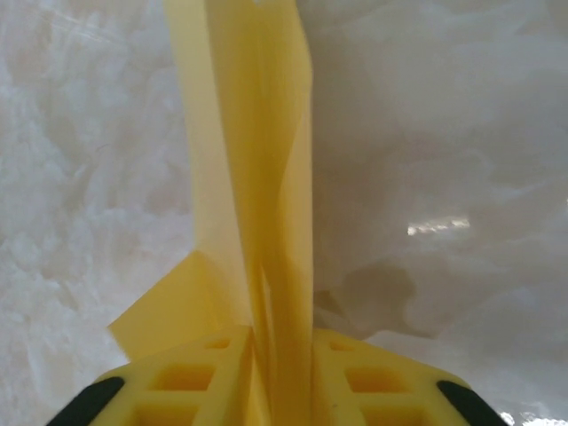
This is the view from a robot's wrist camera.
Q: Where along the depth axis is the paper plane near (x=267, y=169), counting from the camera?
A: I'd say 13.8 centimeters.
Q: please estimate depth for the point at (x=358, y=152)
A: About 12.4 centimeters.
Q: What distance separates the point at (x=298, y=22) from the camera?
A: The camera is 13.3 centimeters from the point at (x=298, y=22).
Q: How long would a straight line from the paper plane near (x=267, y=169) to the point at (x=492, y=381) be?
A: I'd say 10.3 centimeters.
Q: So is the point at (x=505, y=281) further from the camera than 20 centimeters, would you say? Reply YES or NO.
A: NO.
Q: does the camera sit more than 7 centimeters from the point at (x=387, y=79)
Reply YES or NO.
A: YES.
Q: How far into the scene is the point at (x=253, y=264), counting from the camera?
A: I'd say 13.3 centimeters.
